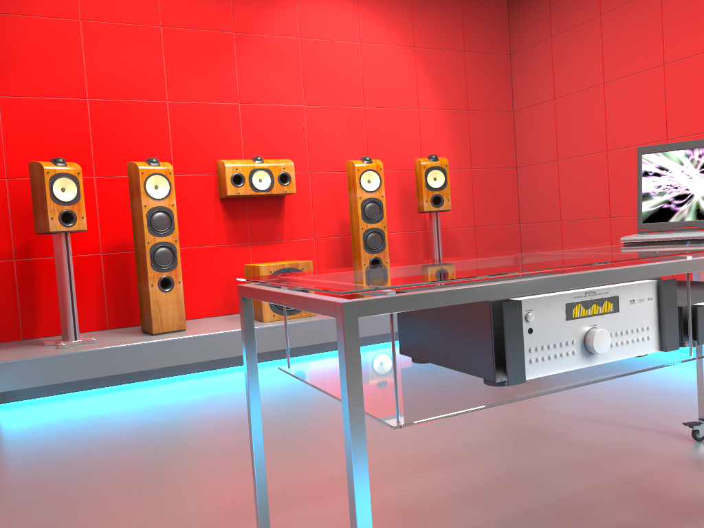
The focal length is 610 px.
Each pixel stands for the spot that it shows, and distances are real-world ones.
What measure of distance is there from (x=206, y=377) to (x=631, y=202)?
319 centimetres

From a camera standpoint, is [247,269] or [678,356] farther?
[247,269]

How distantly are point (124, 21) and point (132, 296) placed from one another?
181 centimetres

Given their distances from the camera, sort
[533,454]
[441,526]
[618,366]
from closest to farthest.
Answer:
[618,366] → [441,526] → [533,454]

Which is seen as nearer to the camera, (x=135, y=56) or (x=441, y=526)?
(x=441, y=526)

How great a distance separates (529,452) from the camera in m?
2.04

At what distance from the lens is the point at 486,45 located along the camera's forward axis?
17.4 ft

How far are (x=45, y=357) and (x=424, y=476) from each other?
219 cm

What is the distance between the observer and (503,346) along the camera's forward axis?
106 cm

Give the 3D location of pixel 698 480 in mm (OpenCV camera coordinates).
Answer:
(990, 617, 1741)

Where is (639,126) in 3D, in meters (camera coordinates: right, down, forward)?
(2.03, -0.97, 4.29)

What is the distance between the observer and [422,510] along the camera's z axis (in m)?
1.67

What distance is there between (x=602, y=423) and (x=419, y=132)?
127 inches

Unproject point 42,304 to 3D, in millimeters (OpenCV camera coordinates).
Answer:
(-1943, 253, 3833)

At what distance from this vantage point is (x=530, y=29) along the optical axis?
5.17 meters

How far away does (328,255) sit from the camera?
15.3 ft

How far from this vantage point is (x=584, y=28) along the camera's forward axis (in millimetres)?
4660

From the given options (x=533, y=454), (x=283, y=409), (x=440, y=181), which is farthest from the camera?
(x=440, y=181)

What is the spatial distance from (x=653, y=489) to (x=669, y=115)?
316cm

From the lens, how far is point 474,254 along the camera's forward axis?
5273 mm

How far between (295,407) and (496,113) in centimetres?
358

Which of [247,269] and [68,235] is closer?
[68,235]

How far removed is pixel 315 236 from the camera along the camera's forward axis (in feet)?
15.2
